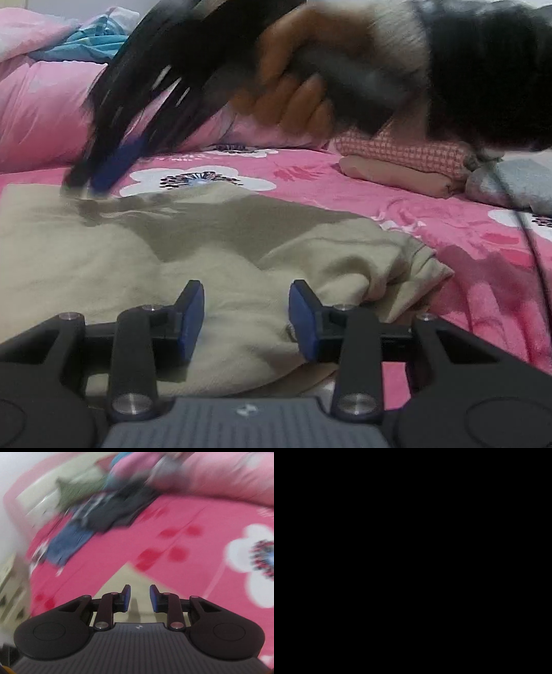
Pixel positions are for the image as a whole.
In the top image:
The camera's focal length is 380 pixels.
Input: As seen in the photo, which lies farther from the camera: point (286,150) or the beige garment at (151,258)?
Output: It's point (286,150).
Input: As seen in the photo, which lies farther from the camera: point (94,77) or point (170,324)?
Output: It's point (94,77).
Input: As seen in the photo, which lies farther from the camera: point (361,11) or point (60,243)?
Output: It's point (361,11).
